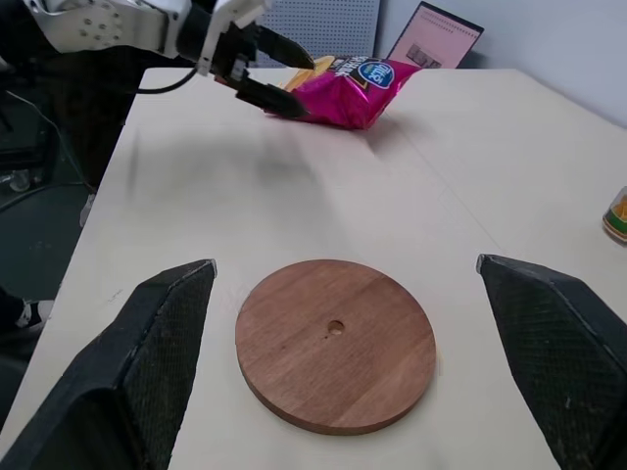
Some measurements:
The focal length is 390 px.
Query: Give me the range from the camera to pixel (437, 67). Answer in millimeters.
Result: 1027 mm
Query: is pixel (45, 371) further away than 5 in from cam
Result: Yes
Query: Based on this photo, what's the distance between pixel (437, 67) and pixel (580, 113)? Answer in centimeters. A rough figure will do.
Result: 45 cm
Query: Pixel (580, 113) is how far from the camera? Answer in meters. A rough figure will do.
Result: 0.67 m
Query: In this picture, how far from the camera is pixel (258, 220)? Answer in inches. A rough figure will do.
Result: 15 in
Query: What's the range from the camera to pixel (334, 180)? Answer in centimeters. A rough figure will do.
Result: 45 cm
